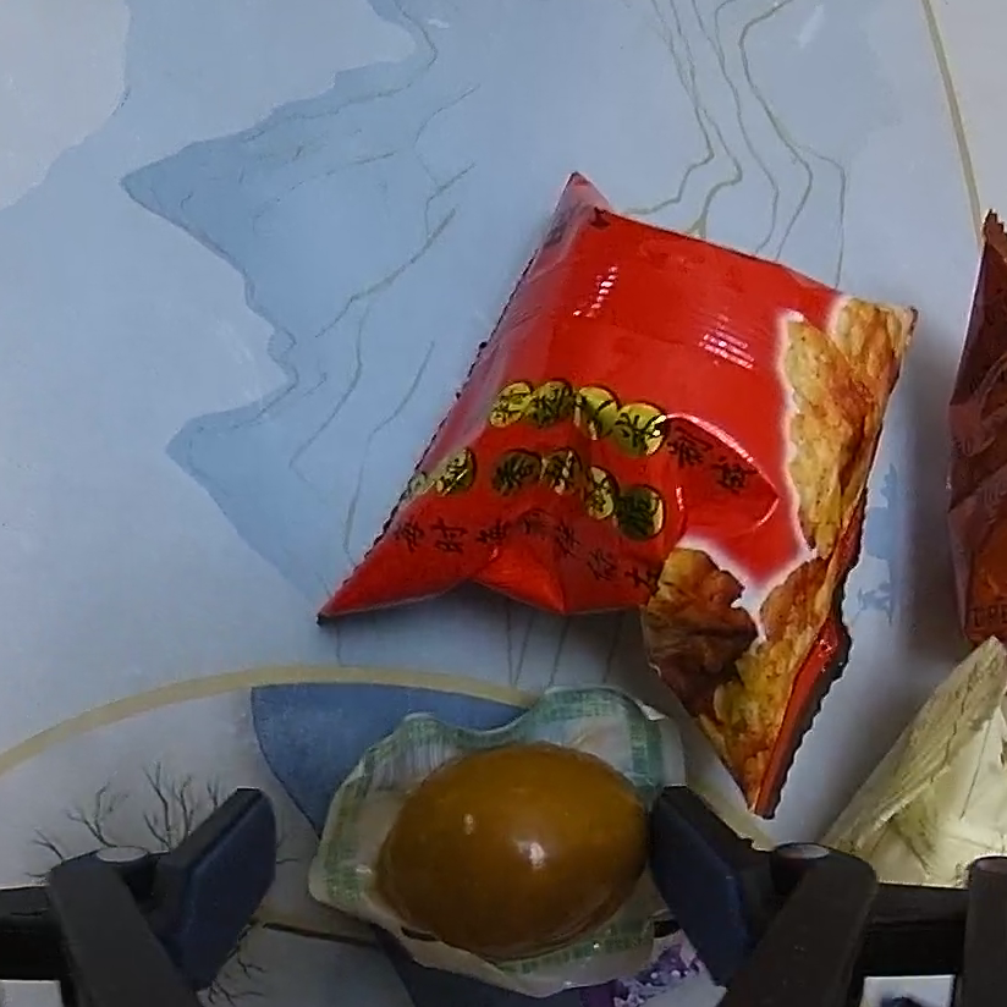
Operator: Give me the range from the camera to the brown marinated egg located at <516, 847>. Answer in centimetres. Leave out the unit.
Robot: 13.3
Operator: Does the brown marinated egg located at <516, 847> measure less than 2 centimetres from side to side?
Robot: no
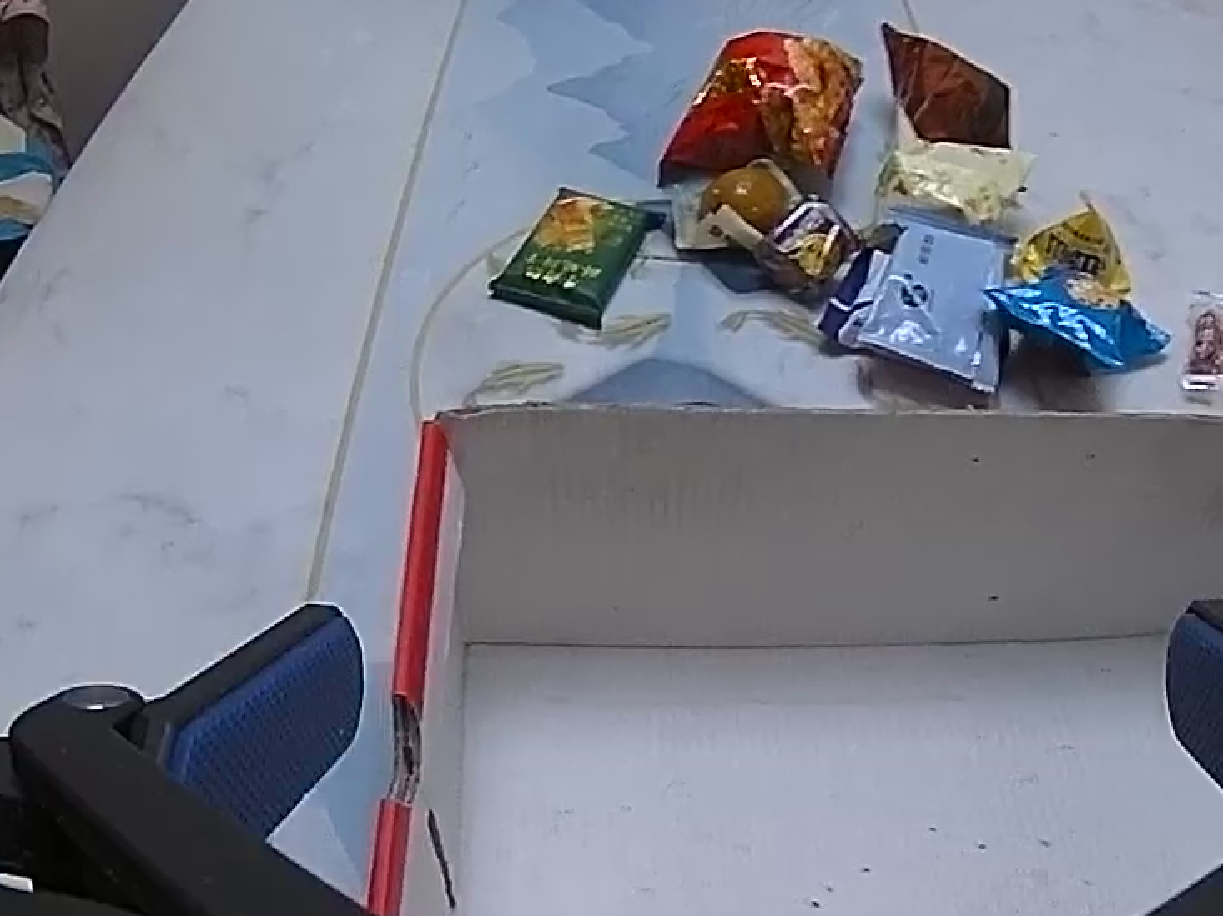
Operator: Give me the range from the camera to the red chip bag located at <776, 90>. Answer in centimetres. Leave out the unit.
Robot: 60.4
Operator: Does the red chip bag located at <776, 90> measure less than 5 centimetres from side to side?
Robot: no
